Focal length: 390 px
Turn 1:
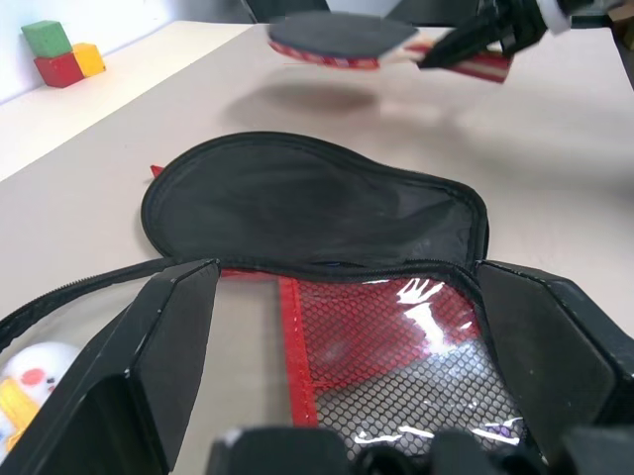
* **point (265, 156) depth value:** 356 millimeters
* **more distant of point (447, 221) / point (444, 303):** point (447, 221)
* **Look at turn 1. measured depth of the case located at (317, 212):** 299 millimeters
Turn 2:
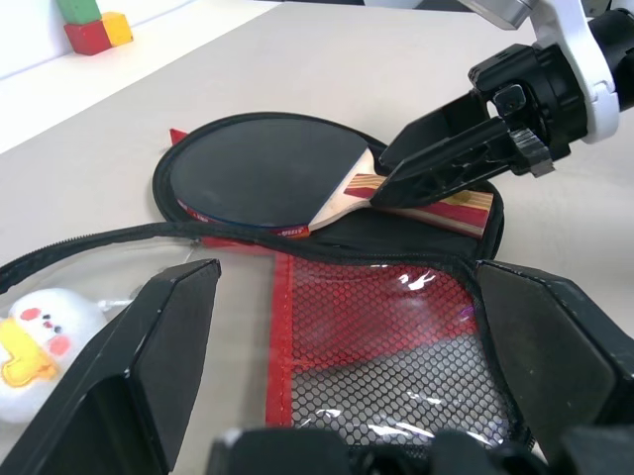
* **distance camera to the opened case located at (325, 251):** 225 millimeters
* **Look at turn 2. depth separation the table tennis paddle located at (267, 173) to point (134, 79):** 168 millimeters
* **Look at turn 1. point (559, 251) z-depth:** 261 millimeters
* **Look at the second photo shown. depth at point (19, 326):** 184 millimeters
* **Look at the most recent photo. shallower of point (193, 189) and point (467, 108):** point (467, 108)
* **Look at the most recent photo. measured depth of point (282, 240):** 235 millimeters
